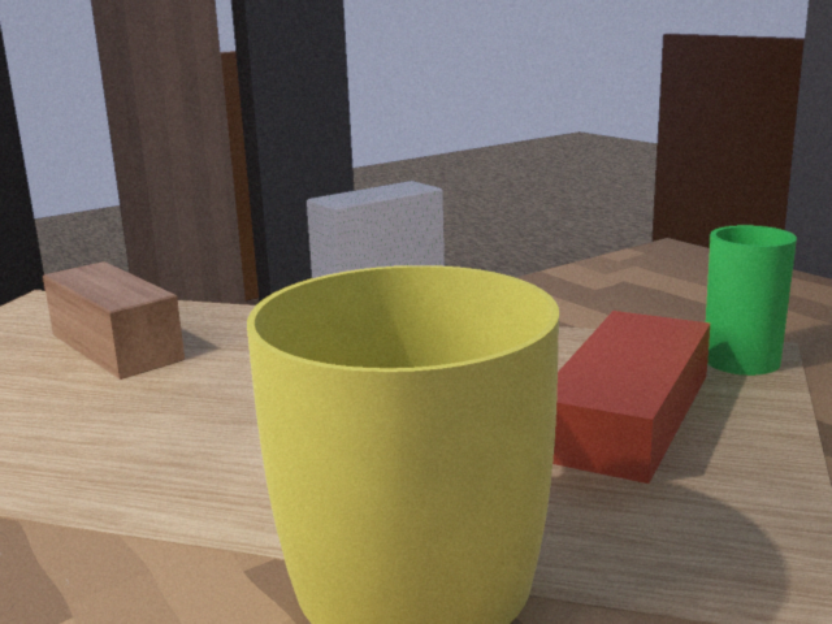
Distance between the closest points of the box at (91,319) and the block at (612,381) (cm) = 19.3
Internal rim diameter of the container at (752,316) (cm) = 3.2
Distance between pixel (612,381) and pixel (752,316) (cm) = 9.5
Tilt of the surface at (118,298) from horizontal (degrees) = 0
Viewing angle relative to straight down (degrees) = 70
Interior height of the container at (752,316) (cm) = 5.6
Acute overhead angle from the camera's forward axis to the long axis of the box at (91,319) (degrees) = 40
